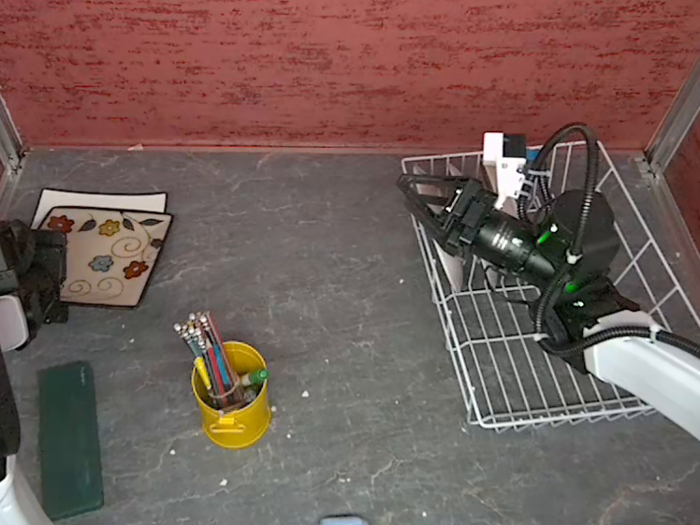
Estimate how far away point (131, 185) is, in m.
1.200
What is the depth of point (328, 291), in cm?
105.8
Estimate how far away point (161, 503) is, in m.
0.846
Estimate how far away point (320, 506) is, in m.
0.848
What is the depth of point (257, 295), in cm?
105.3
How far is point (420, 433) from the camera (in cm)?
91.2
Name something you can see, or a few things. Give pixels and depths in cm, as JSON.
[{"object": "coloured pencils bundle", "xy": [212, 363], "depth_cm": 81.9}, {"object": "yellow pencil cup", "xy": [235, 407], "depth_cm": 81.1}, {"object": "green rectangular block", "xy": [66, 415], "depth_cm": 90.5}]
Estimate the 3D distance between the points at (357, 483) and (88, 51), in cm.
78.5
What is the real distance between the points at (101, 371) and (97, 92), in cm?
49.4
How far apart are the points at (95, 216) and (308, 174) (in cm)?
37.4
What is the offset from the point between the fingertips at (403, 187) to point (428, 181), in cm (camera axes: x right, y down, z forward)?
1.8, -0.5, -5.5
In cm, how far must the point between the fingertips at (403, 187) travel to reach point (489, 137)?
11.2
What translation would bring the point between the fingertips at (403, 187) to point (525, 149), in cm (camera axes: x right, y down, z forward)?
13.3, -4.2, -2.6
